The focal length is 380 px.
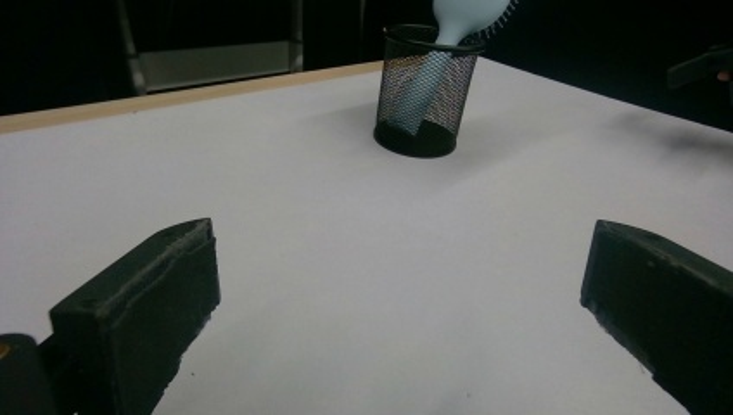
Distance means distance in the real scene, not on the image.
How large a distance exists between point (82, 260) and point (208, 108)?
23.1 centimetres

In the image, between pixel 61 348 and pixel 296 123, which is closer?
pixel 61 348

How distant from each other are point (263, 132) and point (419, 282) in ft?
0.728

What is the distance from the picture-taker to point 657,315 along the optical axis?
71 mm

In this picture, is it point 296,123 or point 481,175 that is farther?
point 296,123

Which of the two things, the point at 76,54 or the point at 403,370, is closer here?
the point at 403,370

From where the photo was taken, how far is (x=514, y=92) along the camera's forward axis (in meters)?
0.552

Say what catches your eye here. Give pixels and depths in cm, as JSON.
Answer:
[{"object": "brush handle", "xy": [415, 95], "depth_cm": 31.8}]

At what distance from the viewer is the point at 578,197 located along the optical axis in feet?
1.069

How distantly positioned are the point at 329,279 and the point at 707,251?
289 mm

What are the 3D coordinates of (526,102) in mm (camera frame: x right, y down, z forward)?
(224, -147, 524)

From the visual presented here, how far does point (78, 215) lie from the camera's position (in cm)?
23.6

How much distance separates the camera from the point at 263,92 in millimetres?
444

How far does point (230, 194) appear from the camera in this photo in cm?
27.3

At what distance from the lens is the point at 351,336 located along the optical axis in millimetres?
187

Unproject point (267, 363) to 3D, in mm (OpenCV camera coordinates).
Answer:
(-45, 71, 170)

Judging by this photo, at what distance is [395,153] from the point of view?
35.4cm

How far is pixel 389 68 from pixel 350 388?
0.257m
